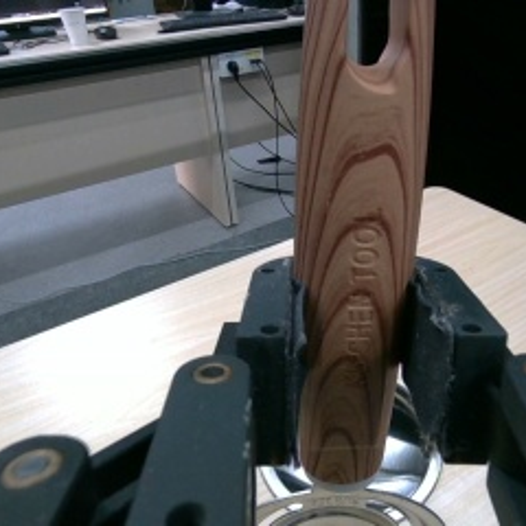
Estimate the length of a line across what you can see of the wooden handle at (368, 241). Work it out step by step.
True size: about 2.3 cm
Edge pixels: (296, 237), (414, 244)
Size in pixels = sqrt((414 - 296)^2 + (244 - 237)^2) = 118 px
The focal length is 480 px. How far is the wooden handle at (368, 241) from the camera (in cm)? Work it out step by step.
Distance = focal length * true size / size in pixels = 480 * 2.3 / 118 = 9.4 cm
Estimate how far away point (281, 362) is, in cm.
7.7
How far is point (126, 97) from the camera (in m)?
1.57
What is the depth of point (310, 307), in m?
0.09
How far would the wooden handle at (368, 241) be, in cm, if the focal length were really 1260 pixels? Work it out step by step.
Distance = focal length * true size / size in pixels = 1260 * 2.3 / 118 = 24.6 cm
